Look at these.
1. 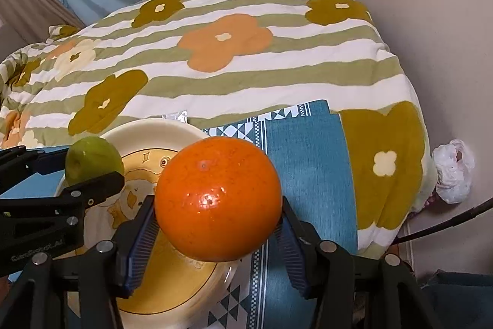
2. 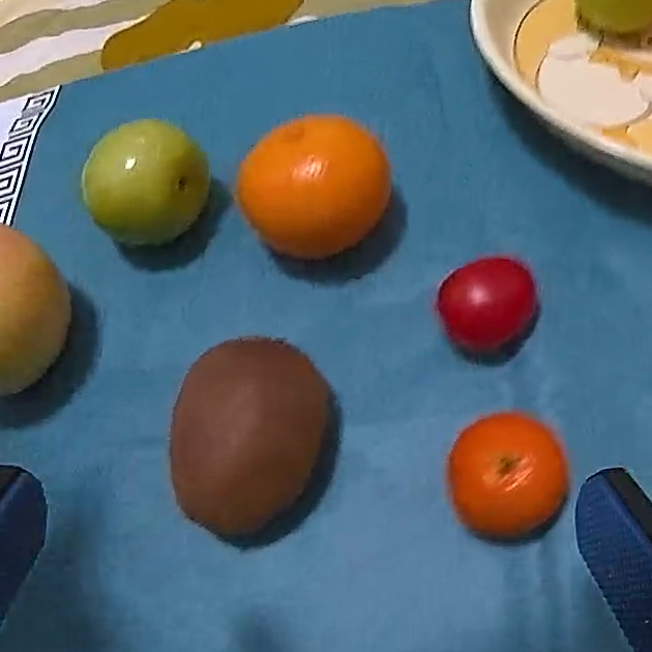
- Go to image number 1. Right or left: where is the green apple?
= left
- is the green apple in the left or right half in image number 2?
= left
